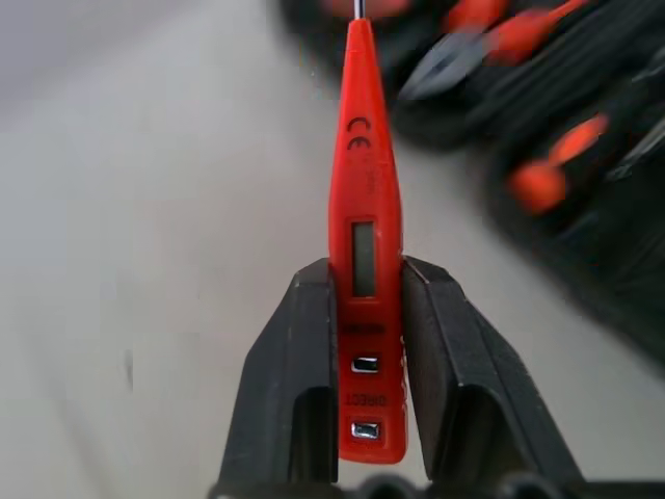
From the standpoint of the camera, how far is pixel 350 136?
0.090 meters

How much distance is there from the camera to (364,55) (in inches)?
3.67

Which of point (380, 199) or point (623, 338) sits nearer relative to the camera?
point (380, 199)

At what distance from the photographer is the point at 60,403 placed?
163 mm

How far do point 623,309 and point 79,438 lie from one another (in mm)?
212

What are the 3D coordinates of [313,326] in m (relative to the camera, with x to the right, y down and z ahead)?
(-0.003, 0.013, 0.070)

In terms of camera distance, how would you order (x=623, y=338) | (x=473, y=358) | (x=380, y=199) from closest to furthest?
(x=473, y=358)
(x=380, y=199)
(x=623, y=338)

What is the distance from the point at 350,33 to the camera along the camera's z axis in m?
0.096

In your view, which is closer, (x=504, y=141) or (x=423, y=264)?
(x=423, y=264)

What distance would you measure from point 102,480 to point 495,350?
0.157 metres

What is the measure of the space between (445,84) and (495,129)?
0.033 m

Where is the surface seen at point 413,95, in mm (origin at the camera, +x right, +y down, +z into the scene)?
(37, -72, 190)

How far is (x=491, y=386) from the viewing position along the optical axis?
2.37 inches

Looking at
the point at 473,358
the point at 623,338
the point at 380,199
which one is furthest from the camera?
the point at 623,338

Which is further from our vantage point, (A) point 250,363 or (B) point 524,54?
(B) point 524,54

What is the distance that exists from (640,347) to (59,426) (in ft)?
0.743

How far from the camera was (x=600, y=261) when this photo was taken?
6.39 inches

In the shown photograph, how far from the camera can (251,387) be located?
6.1 centimetres

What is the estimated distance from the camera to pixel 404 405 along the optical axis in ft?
0.297

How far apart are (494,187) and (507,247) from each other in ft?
0.093

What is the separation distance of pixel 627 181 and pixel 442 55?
0.330ft

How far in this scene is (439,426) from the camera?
0.064 metres

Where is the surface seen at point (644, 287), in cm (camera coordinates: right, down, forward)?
(11.9, 1.4, 15.5)
